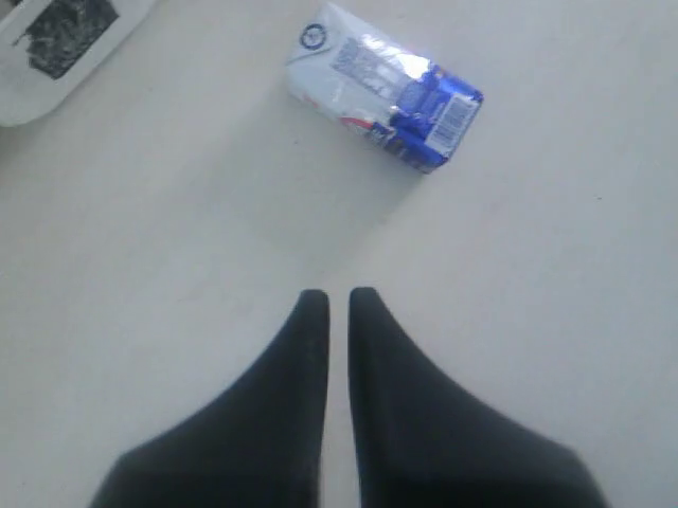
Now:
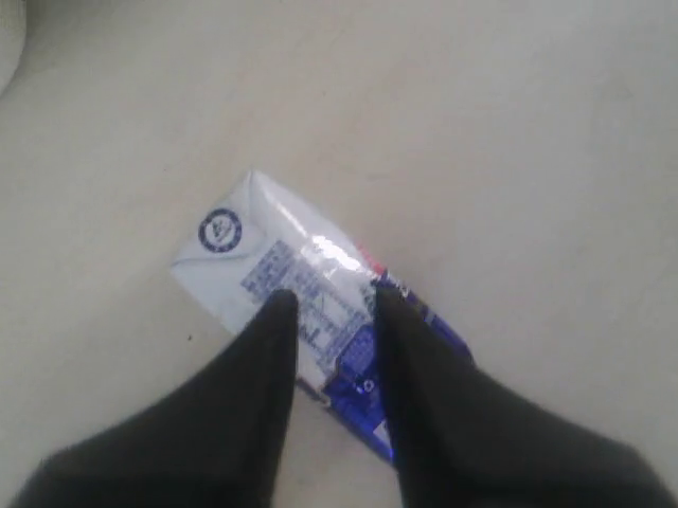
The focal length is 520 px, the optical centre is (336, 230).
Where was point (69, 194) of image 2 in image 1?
[202, 70]
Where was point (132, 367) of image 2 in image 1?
[263, 170]
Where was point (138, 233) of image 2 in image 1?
[249, 87]
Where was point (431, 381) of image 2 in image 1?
on the gripper
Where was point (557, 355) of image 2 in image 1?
[539, 118]
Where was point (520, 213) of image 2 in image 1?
[499, 29]
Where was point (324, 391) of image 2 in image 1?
[389, 124]
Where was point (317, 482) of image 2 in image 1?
[392, 222]
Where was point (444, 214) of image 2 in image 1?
[447, 40]
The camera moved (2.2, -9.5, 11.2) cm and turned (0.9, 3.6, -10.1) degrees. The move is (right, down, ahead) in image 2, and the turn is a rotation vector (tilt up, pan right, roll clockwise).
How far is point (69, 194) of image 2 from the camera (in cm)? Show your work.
In image 1: (202, 70)
Lens distortion: small
Corrected for the turn = (202, 70) rotated by (-0.9, -3.6, 10.1) degrees = (198, 52)
Disparity in y = 52 - 194 = -142 px
Pixels from centre = 52 - 230 = -178 px
Depth = (focal length * move down - pixels from centre * move ahead) / disparity = (520 * (-9.5) - (-178) * 11.2) / (-142) = (-4940 - (-1993.6)) / (-142) = -2946.4 / (-142) = 20.7 cm
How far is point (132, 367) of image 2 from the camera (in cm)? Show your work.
In image 1: (263, 170)
Lens distortion: small
Corrected for the turn = (263, 170) rotated by (-0.9, -3.6, 10.1) degrees = (241, 163)
Disparity in y = 163 - 367 = -204 px
Pixels from centre = 163 - 230 = -67 px
Depth = (focal length * move down - pixels from centre * move ahead) / disparity = (520 * (-9.5) - (-67) * 11.2) / (-204) = (-4940 - (-750.4)) / (-204) = -4189.6 / (-204) = 20.5 cm
